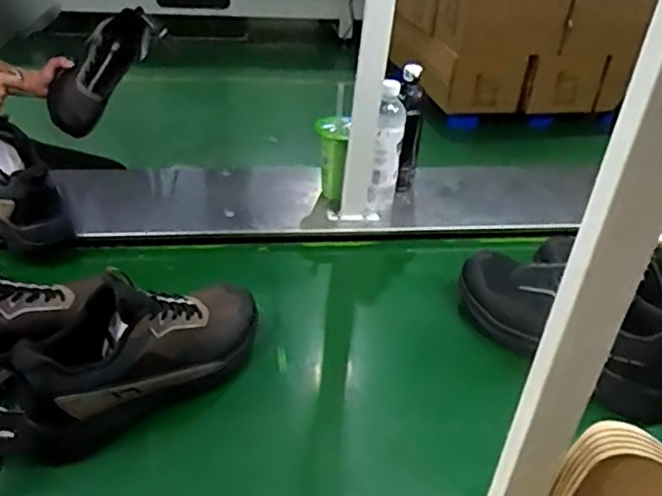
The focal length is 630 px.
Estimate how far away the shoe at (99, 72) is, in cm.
145.2
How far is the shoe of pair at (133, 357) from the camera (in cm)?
72.9
